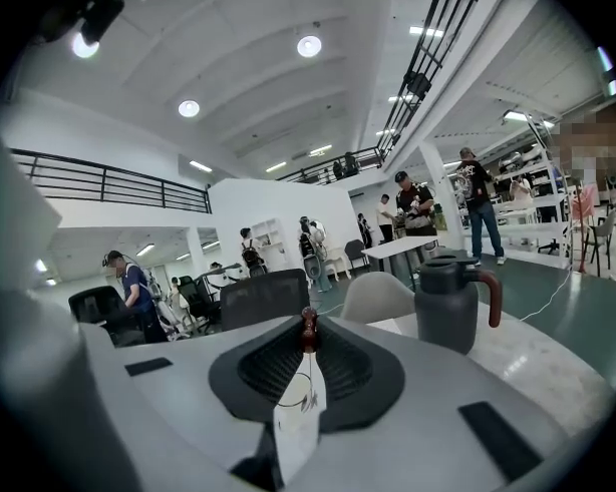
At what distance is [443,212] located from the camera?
7.677 ft

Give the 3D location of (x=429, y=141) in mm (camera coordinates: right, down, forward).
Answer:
(2329, -2015, 2077)

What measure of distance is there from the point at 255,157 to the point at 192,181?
3163 millimetres

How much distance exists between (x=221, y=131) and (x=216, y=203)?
322.0 cm

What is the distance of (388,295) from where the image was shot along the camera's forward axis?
2.216 feet

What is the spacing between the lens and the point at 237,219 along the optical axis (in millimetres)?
3860

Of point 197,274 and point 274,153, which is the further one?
point 274,153

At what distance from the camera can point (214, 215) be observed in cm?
405.3

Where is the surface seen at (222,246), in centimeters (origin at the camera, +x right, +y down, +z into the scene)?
(-246.4, 0.1, 404.9)

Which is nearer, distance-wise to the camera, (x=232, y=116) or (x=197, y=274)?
(x=197, y=274)

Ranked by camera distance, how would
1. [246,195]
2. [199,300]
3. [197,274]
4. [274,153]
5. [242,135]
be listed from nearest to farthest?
[199,300], [197,274], [246,195], [242,135], [274,153]

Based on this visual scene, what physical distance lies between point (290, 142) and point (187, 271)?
8.411 meters

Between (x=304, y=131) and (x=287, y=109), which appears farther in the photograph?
(x=304, y=131)

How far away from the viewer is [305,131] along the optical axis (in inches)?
226.16

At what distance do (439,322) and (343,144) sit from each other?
8826mm

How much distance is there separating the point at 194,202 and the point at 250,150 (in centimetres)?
379.2

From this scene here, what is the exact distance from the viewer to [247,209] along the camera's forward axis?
12.391ft

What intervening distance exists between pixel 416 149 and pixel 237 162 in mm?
7080

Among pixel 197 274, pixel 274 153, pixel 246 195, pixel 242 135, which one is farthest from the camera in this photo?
pixel 274 153

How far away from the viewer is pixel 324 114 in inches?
194.88

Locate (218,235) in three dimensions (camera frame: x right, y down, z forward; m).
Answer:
(-2.612, -0.290, 4.063)

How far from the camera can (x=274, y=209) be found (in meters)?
3.627

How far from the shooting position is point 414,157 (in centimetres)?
297.0
